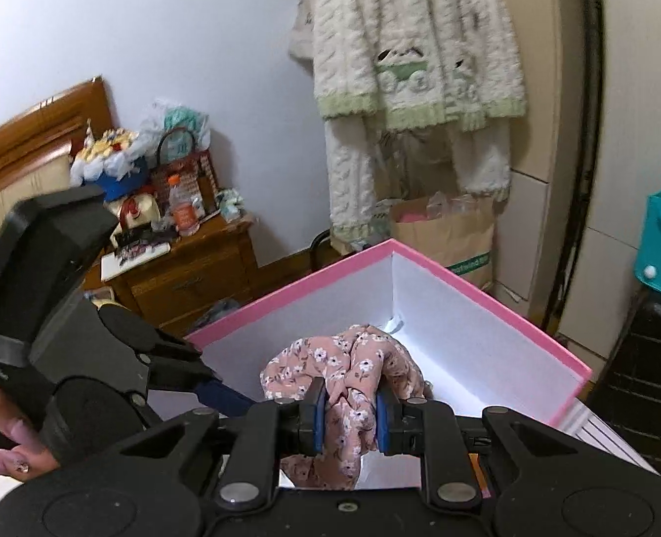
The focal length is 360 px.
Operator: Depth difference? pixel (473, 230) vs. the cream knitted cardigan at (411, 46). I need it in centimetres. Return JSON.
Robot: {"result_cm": 33.5}
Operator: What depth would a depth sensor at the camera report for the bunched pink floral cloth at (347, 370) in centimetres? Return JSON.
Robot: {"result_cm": 12.9}
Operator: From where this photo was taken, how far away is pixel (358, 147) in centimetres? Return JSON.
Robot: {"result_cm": 84.4}
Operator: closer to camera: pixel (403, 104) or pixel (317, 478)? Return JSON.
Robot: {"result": "pixel (317, 478)"}
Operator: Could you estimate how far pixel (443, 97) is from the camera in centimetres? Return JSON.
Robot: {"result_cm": 76.0}
